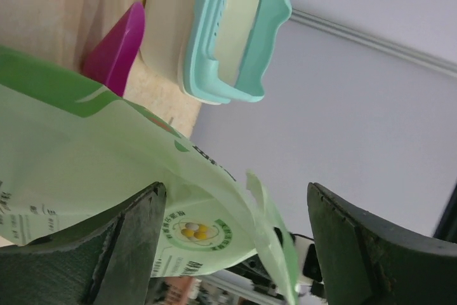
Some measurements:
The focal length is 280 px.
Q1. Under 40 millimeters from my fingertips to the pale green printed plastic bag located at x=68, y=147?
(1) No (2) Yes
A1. 1

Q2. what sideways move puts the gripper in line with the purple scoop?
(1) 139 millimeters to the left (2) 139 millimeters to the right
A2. 1

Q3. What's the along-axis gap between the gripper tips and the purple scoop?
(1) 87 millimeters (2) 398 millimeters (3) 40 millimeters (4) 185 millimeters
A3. 4

